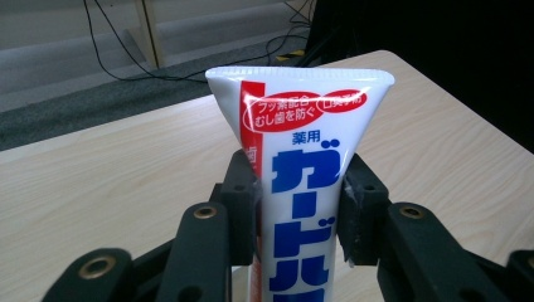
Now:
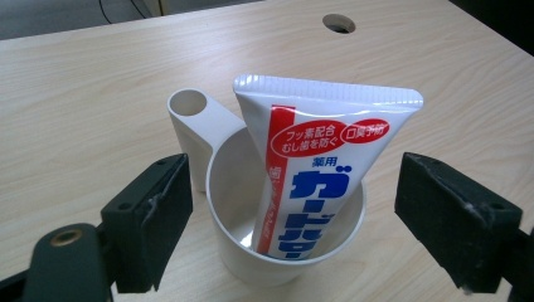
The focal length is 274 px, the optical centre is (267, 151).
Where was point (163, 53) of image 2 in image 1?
[162, 149]
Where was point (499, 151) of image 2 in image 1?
[464, 229]
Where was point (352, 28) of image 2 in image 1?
hidden
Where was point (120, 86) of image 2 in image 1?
[125, 187]
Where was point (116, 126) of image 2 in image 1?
[123, 231]
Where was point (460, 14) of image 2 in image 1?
[428, 84]
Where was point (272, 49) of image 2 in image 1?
hidden
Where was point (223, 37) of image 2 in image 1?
[216, 127]
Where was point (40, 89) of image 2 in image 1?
[54, 197]
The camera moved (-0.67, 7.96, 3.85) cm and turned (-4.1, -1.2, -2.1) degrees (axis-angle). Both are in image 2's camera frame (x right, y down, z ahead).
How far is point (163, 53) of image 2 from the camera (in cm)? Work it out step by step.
Same point in image 1: (162, 149)
Lens distortion: small
Corrected for the turn = (162, 149) rotated by (4.1, 1.2, 2.1) degrees = (169, 126)
Parallax in y = 126 - 53 = 73 px
Pixels from centre = 126 - 151 = -25 px
Depth = (focal length * move down - pixels from centre * move ahead) / parallax = (274 * 7.96 - (-25) * 3.85) / 73 = (2181.04 - (-96.25)) / 73 = 2277.29 / 73 = 31.2 cm
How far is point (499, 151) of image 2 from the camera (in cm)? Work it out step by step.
Same point in image 1: (464, 229)
Lens distortion: small
Corrected for the turn = (464, 229) rotated by (4.1, 1.2, 2.1) degrees = (466, 216)
Parallax in y = 216 - 151 = 65 px
Pixels from centre = 216 - 151 = 65 px
Depth = (focal length * move down - pixels from centre * move ahead) / parallax = (274 * 7.96 - 65 * 3.85) / 65 = (2181.04 - 250.25) / 65 = 1930.79 / 65 = 29.7 cm
